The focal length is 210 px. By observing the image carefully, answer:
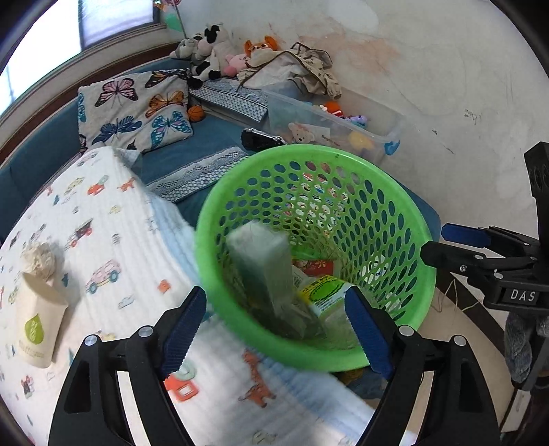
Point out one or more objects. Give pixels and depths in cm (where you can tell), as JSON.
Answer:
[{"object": "paper cup", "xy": [38, 323]}, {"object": "clear bottle", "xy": [326, 292]}, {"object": "car-print blanket", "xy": [113, 220], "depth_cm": 19.9}, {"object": "green basket", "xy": [240, 329], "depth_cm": 14.7}, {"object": "crumpled tissue", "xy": [39, 259]}, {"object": "blurred grey-green carton", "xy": [264, 274]}]

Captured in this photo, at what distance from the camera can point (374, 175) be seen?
264mm

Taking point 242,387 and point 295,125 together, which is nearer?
point 242,387

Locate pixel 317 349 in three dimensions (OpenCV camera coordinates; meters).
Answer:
(0.035, 0.093, 0.148)

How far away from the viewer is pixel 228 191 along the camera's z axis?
8.93 inches

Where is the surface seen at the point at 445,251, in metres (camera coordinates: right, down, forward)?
(0.121, 0.013, 0.113)

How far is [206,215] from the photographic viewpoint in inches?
7.80

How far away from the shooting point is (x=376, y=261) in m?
0.31

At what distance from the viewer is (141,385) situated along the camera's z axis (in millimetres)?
42

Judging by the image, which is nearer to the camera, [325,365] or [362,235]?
[325,365]

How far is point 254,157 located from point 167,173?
590 millimetres

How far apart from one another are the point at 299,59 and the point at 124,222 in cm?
76.4

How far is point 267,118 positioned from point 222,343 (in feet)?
2.54

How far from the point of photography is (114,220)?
0.650ft

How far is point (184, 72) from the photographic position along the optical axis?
2.587 ft

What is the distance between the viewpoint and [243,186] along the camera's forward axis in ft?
0.82

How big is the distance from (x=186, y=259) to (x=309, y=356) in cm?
13.3

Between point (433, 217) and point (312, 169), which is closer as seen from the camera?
point (312, 169)
